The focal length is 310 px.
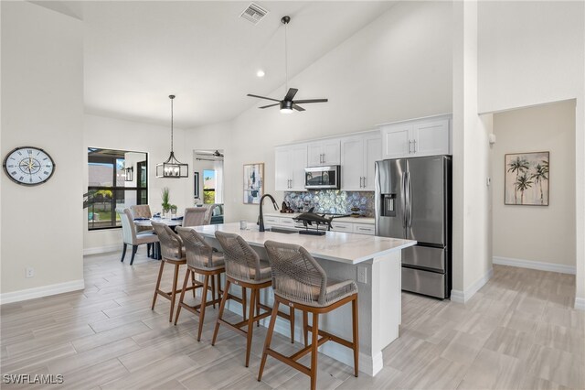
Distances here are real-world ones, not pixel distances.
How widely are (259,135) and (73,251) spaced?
4.47m

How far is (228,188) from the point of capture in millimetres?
8258

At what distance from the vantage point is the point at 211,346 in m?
2.81

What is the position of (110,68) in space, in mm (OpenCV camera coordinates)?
(-3041, -2111, 5207)

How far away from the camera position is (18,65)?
154 inches

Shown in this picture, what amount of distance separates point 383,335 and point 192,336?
5.81 ft

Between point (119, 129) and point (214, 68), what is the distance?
11.0 ft

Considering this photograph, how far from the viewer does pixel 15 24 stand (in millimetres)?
3871

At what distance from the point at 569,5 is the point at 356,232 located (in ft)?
12.6

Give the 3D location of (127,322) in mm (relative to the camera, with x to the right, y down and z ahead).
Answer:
(-1746, 1349, 3305)

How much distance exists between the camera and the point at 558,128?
5258 millimetres

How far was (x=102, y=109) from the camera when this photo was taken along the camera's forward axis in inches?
268

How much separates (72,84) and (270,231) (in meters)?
3.49

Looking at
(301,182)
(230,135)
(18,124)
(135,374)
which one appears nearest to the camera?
(135,374)

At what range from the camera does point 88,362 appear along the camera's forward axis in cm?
255

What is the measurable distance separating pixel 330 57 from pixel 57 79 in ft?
14.7

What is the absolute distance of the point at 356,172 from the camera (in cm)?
543

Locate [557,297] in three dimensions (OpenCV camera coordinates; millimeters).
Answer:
(3443, 1326, 4062)

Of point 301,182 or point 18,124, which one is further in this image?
point 301,182

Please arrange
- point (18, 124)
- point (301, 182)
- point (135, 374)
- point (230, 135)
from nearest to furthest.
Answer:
point (135, 374)
point (18, 124)
point (301, 182)
point (230, 135)

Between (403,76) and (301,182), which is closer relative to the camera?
(403,76)

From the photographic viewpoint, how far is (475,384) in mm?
2262

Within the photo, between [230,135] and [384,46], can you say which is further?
[230,135]
